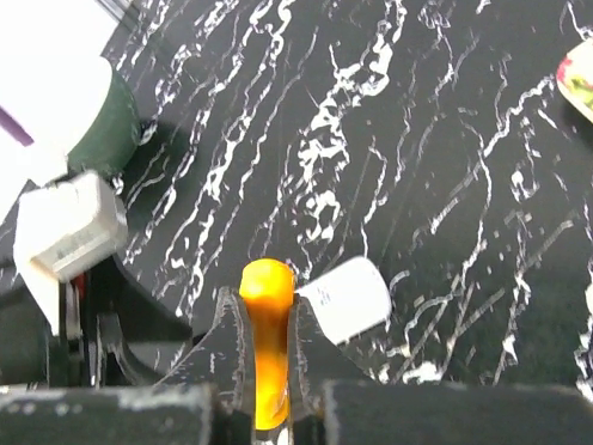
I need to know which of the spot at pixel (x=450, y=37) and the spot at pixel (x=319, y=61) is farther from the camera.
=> spot at pixel (x=319, y=61)
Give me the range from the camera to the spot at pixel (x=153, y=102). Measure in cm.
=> 58.0
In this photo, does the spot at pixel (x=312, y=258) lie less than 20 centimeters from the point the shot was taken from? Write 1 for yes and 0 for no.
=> 0
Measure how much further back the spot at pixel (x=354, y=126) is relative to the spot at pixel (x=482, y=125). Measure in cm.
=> 6.1
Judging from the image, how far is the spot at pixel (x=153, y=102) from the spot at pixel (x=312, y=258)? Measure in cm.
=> 34.8
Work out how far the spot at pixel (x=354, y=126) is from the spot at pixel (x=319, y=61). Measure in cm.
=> 9.8
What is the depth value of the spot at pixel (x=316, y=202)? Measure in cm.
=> 36.9
